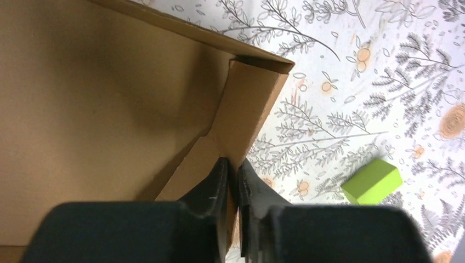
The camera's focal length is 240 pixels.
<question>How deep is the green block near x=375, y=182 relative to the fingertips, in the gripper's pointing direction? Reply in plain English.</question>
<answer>Measured along the approach axis, the fingertips are short of the green block near x=375, y=182 by 1.1 in.</answer>
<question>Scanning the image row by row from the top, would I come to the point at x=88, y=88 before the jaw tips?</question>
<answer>Yes.</answer>
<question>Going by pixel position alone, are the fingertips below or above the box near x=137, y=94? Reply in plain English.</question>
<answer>The fingertips appear below the box near x=137, y=94 in the image.</answer>
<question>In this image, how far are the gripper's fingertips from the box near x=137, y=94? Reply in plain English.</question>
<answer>The straight-line distance between the gripper tips and the box near x=137, y=94 is 3.1 in.</answer>
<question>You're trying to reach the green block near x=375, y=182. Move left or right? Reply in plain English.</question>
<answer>With the gripper as reference, the green block near x=375, y=182 sits to the right.</answer>
